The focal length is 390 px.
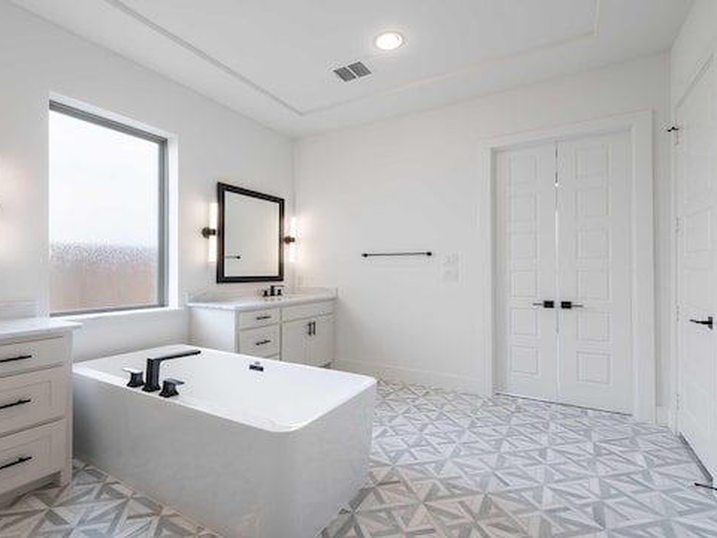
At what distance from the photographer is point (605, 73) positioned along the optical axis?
3085 mm

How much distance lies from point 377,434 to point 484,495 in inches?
33.4

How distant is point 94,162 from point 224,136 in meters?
1.16

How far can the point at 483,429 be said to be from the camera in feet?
9.13

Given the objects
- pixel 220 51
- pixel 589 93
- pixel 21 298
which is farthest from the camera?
pixel 589 93

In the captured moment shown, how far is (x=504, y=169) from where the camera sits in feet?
11.4

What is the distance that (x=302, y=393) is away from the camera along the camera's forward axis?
2.29 metres

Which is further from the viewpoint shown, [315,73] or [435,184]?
[435,184]

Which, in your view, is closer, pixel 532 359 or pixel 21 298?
pixel 21 298

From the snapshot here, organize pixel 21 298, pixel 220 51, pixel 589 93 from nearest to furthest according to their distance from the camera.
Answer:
1. pixel 21 298
2. pixel 220 51
3. pixel 589 93

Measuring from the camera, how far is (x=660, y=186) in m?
2.95

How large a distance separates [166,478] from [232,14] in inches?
100

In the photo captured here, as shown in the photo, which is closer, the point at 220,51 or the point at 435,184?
the point at 220,51

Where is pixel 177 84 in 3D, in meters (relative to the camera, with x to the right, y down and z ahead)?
(-1.48, -1.50, 3.00)

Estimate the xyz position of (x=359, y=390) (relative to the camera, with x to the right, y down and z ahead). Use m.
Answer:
(-0.01, 0.60, 1.91)

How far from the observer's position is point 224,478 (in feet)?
5.03

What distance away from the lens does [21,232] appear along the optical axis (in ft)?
6.83

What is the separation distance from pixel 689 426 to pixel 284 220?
365 centimetres

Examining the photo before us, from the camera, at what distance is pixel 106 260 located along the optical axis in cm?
268

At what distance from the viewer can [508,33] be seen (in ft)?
8.47

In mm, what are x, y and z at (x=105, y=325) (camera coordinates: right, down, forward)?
(-1769, 390, 2530)

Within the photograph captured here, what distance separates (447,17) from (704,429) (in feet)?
9.01

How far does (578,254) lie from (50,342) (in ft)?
11.8
